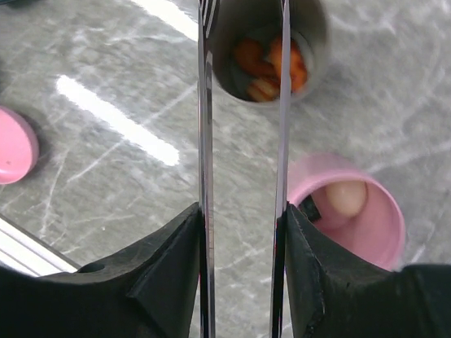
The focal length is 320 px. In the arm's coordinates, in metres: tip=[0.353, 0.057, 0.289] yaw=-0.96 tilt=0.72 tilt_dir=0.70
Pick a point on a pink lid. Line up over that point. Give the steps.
Pink lid: at (12, 138)
Where the gripper would land: (269, 150)
Gap right in the image: about -0.359 m
Gap up in the image: about 0.016 m
Image right, in the arm's axes = (cos(yaw), sin(yaw)) = (cos(-0.96), sin(-0.96)) = (0.574, -0.819)
Image up, in the arm's axes = (-sin(yaw), cos(yaw)) = (0.819, 0.574)
Move = gap right * image right + gap up * image up = -0.359 * (0.574, -0.819) + 0.016 * (0.819, 0.574) = (-0.193, 0.303) m
Target = tip + move = (0.353, 0.057) + (-0.193, 0.303) = (0.160, 0.360) m
Length of the move = sqrt((-0.193)^2 + 0.303^2) = 0.359 m
Lined up before the move (within 0.02 m)? 0.359 >= 0.02, so no
